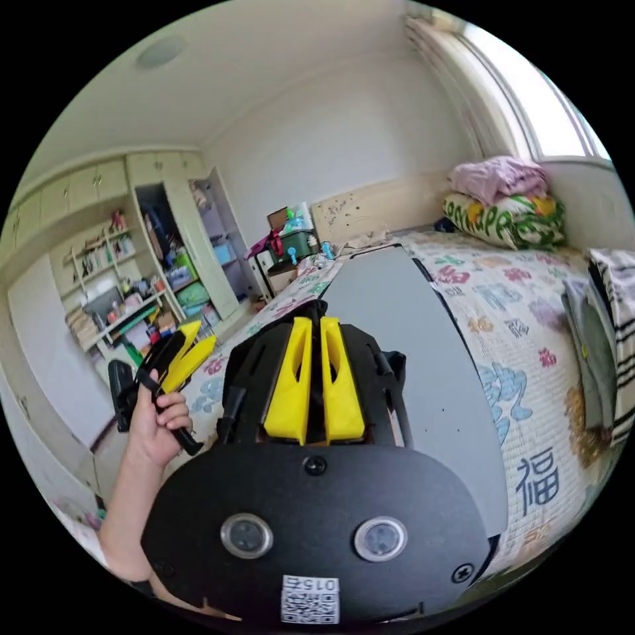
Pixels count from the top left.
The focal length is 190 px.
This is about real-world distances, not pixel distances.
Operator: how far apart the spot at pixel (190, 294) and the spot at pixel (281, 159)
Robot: Around 98.4 inches, point to point.
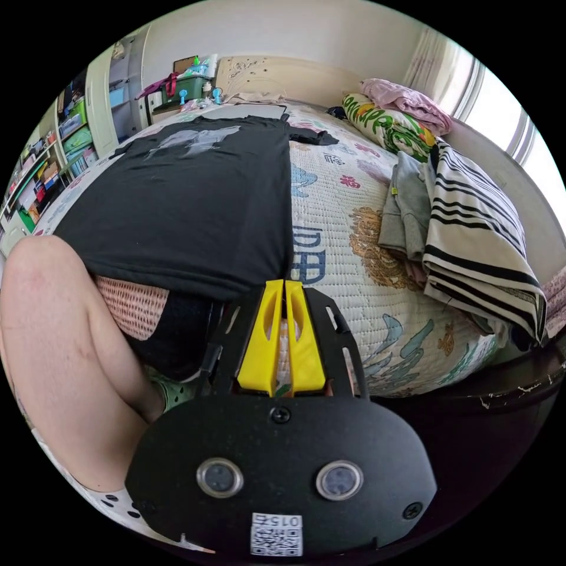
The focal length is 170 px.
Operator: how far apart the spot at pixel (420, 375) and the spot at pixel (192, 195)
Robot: Around 20.8 inches, point to point.
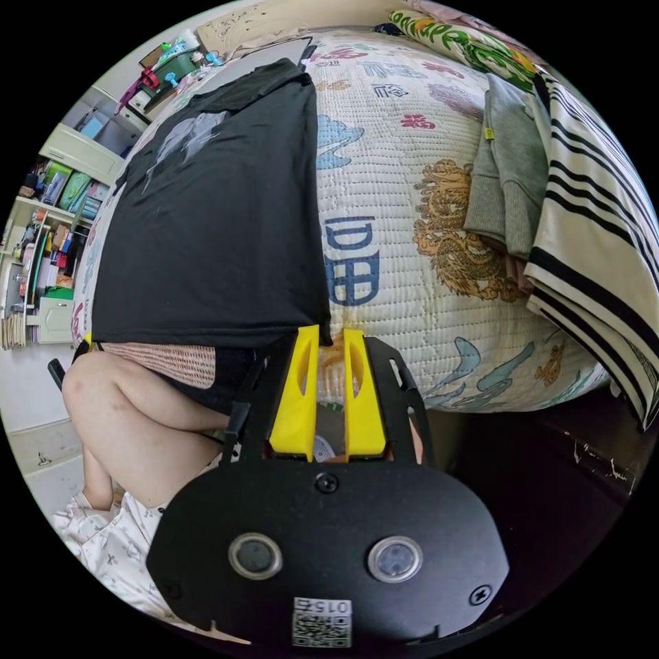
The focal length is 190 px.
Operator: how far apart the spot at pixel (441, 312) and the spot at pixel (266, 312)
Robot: Around 7.6 inches, point to point.
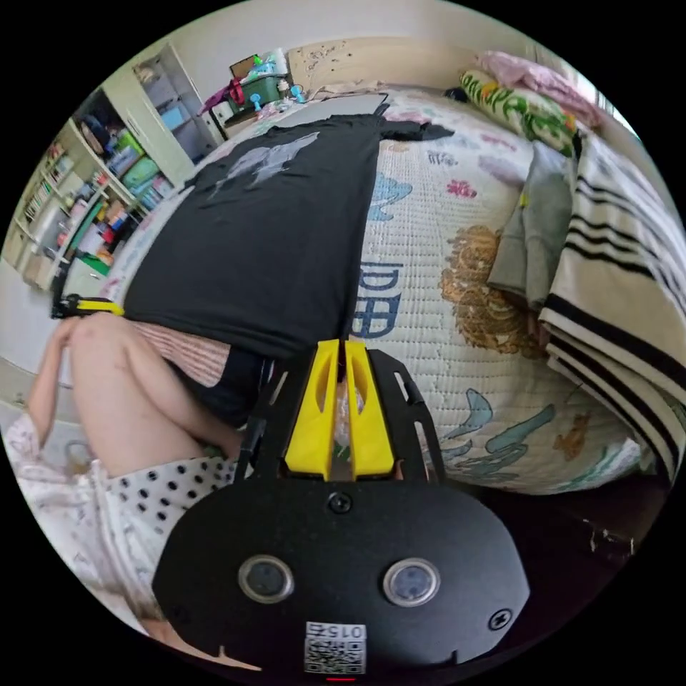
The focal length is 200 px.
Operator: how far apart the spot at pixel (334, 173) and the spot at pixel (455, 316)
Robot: Around 13.5 inches, point to point.
